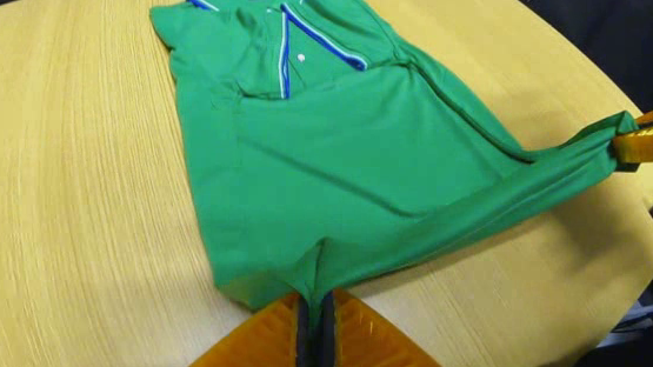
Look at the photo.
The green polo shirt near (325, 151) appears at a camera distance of 29.3 centimeters.
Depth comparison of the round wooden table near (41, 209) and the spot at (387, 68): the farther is the spot at (387, 68).
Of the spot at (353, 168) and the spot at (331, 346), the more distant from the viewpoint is the spot at (353, 168).
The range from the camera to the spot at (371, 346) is 10.6 centimeters.
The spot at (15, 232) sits 20.6 centimeters from the camera.
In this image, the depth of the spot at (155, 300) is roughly 20.8 centimeters.
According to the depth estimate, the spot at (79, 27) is 35.6 centimeters from the camera.
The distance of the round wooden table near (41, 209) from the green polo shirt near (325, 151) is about 22.8 centimeters.
